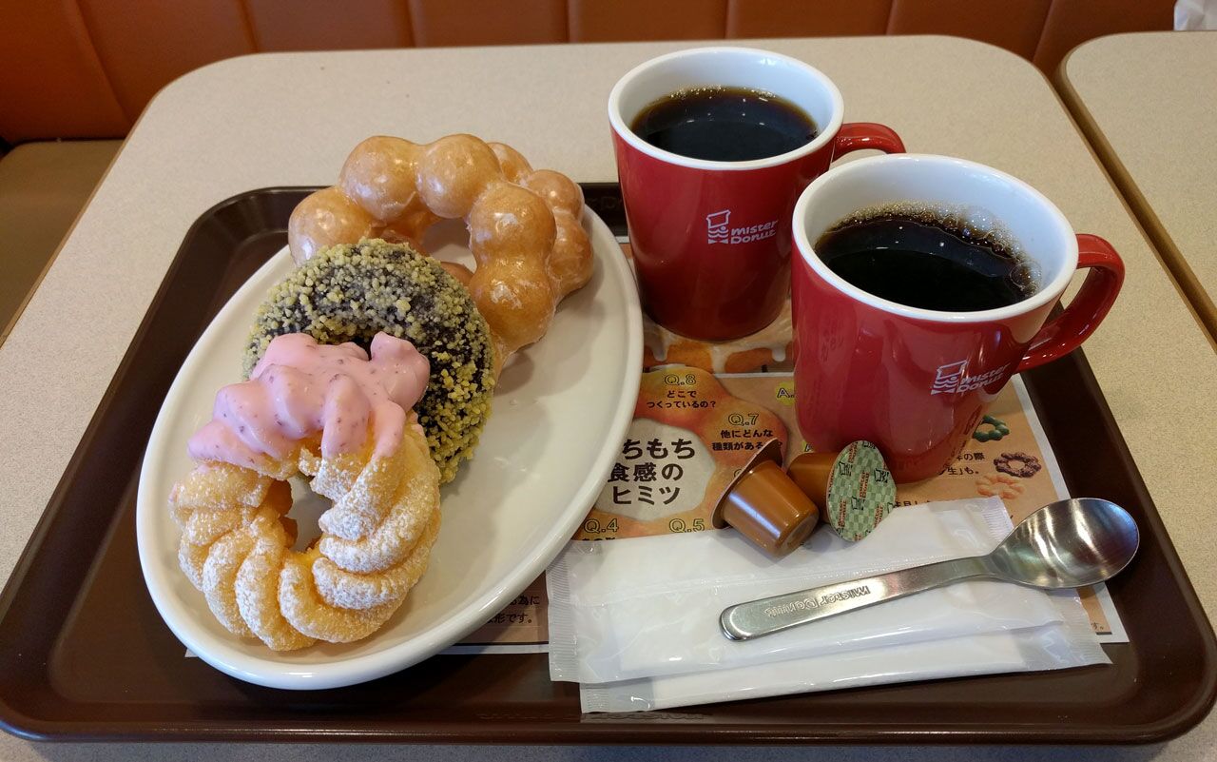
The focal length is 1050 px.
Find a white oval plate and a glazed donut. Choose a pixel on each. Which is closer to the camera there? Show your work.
White oval plate: pixel (479, 503), depth ≈ 34.9 cm
Glazed donut: pixel (342, 467), depth ≈ 29.5 cm
Comparison: 29.5 < 34.9
Answer: glazed donut
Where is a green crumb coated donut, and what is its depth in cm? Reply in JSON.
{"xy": [398, 312], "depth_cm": 32.8}
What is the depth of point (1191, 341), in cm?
40.3
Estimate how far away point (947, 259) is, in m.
0.339
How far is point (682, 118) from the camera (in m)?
0.389
